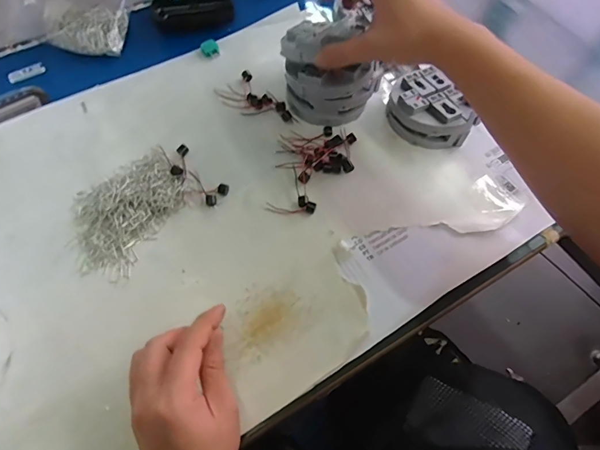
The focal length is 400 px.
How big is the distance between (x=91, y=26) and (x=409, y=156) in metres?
0.448

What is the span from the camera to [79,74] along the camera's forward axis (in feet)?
1.715

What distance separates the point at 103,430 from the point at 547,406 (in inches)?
18.26

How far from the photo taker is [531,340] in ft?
3.792

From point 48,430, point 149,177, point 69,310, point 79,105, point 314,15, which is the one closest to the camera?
point 48,430

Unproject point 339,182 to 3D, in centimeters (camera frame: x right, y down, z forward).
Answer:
(4.4, -4.8, 45.4)

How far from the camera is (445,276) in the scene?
0.408 m

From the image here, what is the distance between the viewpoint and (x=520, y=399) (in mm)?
441

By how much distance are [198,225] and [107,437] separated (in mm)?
208

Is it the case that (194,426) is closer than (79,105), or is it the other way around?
(194,426)

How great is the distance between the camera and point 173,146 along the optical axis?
46.7cm

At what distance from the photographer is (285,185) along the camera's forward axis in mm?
449

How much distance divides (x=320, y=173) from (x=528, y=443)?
1.144 ft

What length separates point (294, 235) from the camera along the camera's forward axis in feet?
1.387

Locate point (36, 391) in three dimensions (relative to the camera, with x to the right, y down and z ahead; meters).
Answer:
(-0.231, 0.146, 0.344)

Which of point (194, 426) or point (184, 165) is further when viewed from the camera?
point (184, 165)

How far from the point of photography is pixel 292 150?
18.38 inches

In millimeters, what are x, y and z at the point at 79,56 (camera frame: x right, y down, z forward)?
(-298, -227, 531)

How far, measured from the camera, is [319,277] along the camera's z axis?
0.402m

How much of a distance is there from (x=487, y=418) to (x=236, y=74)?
1.627 feet

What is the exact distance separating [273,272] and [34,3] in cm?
45.8

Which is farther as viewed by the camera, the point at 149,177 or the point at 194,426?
the point at 149,177

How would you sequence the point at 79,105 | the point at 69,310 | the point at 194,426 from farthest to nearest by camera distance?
the point at 79,105 → the point at 69,310 → the point at 194,426
